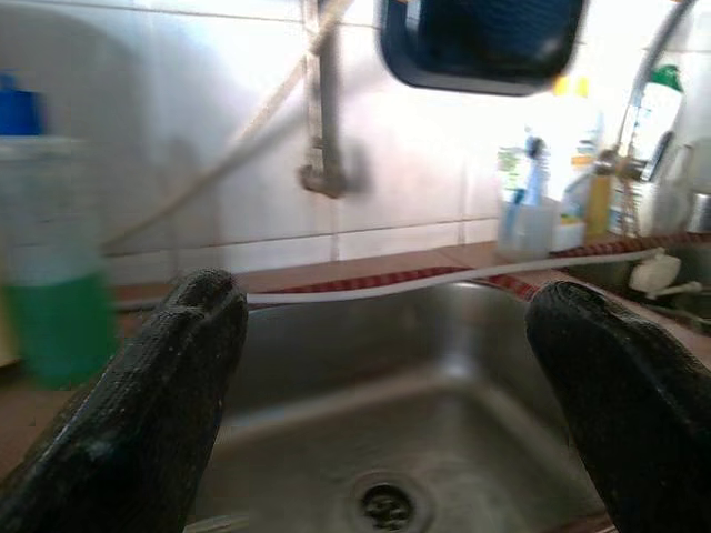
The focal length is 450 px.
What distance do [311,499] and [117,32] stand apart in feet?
1.552

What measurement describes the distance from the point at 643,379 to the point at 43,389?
1.197 ft

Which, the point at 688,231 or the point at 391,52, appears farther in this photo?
the point at 688,231

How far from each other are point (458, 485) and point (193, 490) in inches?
16.71

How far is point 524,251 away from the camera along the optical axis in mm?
543

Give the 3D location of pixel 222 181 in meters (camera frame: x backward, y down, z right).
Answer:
(-0.484, -0.094, -0.148)

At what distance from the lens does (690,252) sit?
2.286 ft

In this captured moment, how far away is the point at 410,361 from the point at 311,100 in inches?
12.83

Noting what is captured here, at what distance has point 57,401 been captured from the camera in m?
0.299

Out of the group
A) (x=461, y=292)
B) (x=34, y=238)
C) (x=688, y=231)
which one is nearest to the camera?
(x=34, y=238)

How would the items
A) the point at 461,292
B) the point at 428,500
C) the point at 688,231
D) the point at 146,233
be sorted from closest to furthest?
1. the point at 428,500
2. the point at 146,233
3. the point at 461,292
4. the point at 688,231

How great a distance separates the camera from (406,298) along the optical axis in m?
0.517

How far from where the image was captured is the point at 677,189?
68.0 centimetres

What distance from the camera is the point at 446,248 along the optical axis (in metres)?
0.620

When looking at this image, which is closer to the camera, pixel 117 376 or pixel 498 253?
pixel 117 376

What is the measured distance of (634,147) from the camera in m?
0.646

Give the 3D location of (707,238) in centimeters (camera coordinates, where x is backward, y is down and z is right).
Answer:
(-71.1, -4.8, 56.5)

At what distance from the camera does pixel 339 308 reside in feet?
1.596

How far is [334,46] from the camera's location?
485mm

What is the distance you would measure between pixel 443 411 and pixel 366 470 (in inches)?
5.00

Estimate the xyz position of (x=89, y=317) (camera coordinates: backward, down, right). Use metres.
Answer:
(-0.308, 0.035, -0.188)

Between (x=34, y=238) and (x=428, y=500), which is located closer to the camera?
(x=34, y=238)

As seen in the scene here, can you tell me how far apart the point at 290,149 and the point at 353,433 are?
326 mm
